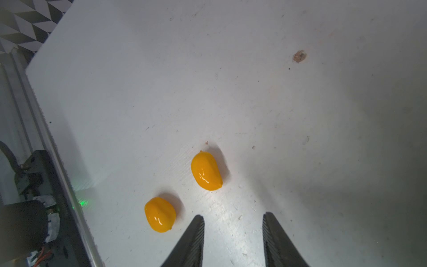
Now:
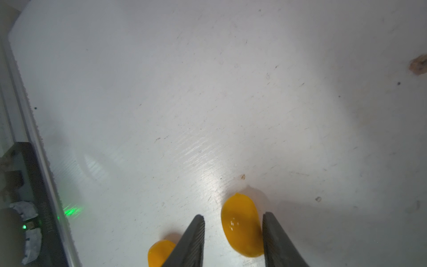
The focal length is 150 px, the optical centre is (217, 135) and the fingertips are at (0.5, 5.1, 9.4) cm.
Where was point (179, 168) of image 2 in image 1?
[164, 146]
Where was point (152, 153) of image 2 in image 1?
[144, 139]
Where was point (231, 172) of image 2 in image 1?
[199, 141]
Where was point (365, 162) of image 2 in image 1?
[277, 118]
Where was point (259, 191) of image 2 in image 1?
[217, 149]
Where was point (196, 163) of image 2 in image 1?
[175, 140]
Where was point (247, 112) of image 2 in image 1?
[206, 100]
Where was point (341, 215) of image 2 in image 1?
[267, 154]
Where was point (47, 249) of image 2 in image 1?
[64, 230]
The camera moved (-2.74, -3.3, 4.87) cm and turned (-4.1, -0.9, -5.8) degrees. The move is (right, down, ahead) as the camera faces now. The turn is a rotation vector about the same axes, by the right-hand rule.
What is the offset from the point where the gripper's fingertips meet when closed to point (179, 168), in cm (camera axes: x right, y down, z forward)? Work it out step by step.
Same point in image 1: (164, 146)
Lens distortion: small
With the camera's turn undone = (164, 146) rotated by (4.1, 0.9, 5.8) degrees = (166, 130)
Shift in y = 130 - 168 = -38 px
Pixels from centre = 130 - 135 = -5 px
Depth = (focal length * move down - pixels from centre * move ahead) / shift = (150 * (-3.3) - (-5) * 4.87) / (-38) = (-495 - (-24.35)) / (-38) = -470.65 / (-38) = 12.4 cm
Right of the camera = (x - centre x) * depth / focal length = (179 - 217) * 12.4 / 150 = -3.1 cm
Down from the camera = (y - centre y) * depth / focal length = (168 - 135) * 12.4 / 150 = 2.7 cm
From the fingertips = (right, down, depth) - fingertips = (-3.1, 2.7, 12.4) - (0.5, 5.1, 9.4) = (-3.6, -2.4, 3.0) cm
Would closing now pinch that exact spot? no
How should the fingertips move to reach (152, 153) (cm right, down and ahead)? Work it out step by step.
Same point in image 1: (144, 139)
Lens distortion: small
With the camera's turn undone = (144, 139) rotated by (4.1, 0.9, 5.8) degrees = (147, 121)
Shift in y = 121 - 153 = -32 px
Pixels from centre = 121 - 135 = -14 px
Depth = (focal length * move down - pixels from centre * move ahead) / shift = (150 * (-3.3) - (-14) * 4.87) / (-32) = (-495 - (-68.18)) / (-32) = -426.82 / (-32) = 13.3 cm
Right of the camera = (x - centre x) * depth / focal length = (152 - 217) * 13.3 / 150 = -5.8 cm
Down from the camera = (y - centre y) * depth / focal length = (153 - 135) * 13.3 / 150 = 1.6 cm
From the fingertips = (right, down, depth) - fingertips = (-5.8, 1.6, 13.3) - (0.5, 5.1, 9.4) = (-6.3, -3.5, 3.9) cm
Would closing now pinch that exact spot? no
